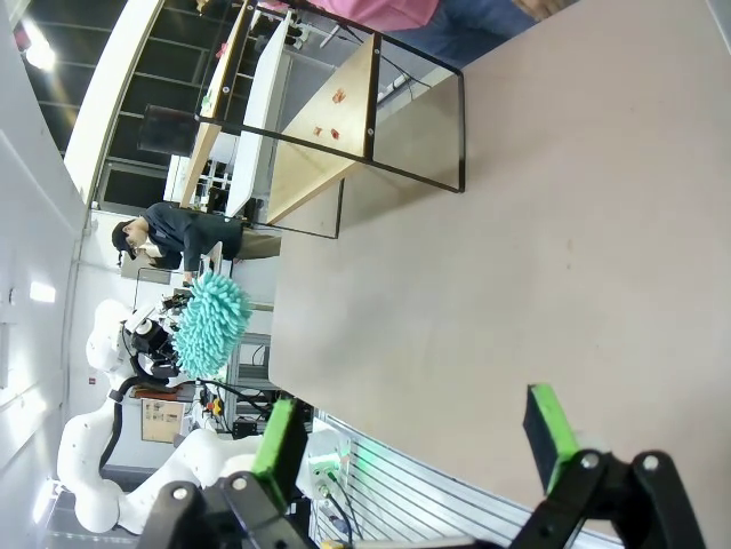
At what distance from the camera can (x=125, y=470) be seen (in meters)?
4.636

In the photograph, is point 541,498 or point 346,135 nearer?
point 541,498

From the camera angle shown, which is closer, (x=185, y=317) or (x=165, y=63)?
(x=185, y=317)

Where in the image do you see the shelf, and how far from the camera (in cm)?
(332,125), 57.8 cm

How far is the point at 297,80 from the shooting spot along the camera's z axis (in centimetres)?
201.7

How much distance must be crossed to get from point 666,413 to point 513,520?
0.373 meters

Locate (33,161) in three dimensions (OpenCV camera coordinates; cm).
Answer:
(-268.9, -97.0, 243.0)

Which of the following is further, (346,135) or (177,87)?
(177,87)

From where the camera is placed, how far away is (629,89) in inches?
13.10

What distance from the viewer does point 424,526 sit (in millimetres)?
716

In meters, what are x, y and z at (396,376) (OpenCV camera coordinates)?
(0.048, 0.150, 0.637)

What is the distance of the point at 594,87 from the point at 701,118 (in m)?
0.140

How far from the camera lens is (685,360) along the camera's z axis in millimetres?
268

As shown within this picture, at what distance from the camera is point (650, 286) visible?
1.015 ft

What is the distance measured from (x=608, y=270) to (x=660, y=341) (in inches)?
3.52

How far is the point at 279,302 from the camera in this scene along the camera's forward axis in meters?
1.197

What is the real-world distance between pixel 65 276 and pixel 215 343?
4782 millimetres

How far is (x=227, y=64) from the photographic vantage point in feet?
1.320
